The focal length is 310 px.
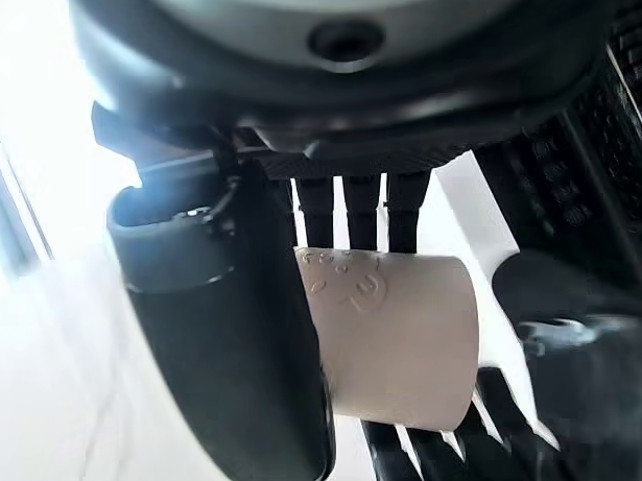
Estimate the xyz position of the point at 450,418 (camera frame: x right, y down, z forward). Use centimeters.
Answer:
(5.3, 7.3, 12.7)

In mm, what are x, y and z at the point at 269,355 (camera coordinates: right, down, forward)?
(-10, 23, 63)

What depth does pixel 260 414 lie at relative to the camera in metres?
0.07

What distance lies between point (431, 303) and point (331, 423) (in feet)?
0.20

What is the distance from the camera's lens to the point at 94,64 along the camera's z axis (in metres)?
0.05

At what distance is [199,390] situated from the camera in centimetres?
6.3

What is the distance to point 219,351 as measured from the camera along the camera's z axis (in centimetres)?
6.0

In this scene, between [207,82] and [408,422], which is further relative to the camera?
[408,422]

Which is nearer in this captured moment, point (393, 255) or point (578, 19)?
point (578, 19)

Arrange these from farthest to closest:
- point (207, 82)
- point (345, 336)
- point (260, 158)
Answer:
1. point (345, 336)
2. point (260, 158)
3. point (207, 82)

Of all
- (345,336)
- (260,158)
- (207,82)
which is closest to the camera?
(207,82)

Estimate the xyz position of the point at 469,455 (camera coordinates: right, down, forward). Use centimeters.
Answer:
(6.6, 9.6, 13.8)

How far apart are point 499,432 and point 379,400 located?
0.247 ft

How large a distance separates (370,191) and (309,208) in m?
0.03

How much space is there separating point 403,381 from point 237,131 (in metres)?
0.11

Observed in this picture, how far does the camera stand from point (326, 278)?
13.3 centimetres

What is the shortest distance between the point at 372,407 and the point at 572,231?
31.3cm

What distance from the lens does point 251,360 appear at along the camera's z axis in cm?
6.2

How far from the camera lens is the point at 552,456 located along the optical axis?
0.15 metres

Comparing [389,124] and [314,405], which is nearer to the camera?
[389,124]

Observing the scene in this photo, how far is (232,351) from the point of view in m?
0.06

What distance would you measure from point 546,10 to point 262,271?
6.0 cm

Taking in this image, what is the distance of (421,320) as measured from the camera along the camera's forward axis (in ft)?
0.41
